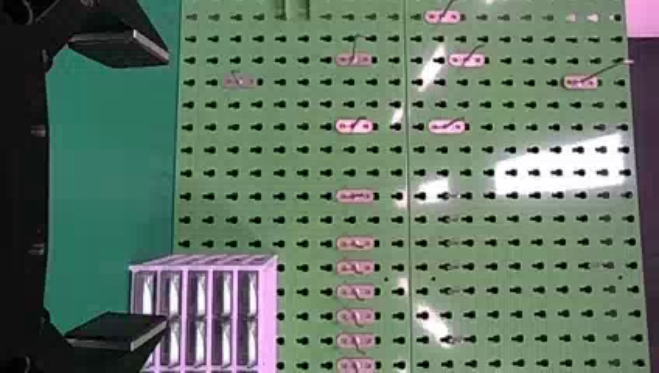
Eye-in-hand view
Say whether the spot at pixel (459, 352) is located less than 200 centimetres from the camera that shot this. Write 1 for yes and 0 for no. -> 1
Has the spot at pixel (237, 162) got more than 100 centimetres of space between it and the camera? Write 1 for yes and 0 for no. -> 0
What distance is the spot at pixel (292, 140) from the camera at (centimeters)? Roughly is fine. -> 72
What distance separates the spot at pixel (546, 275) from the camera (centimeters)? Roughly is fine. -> 70
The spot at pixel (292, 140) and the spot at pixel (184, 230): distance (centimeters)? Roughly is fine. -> 30
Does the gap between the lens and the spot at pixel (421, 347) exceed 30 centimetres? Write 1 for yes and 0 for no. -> 1
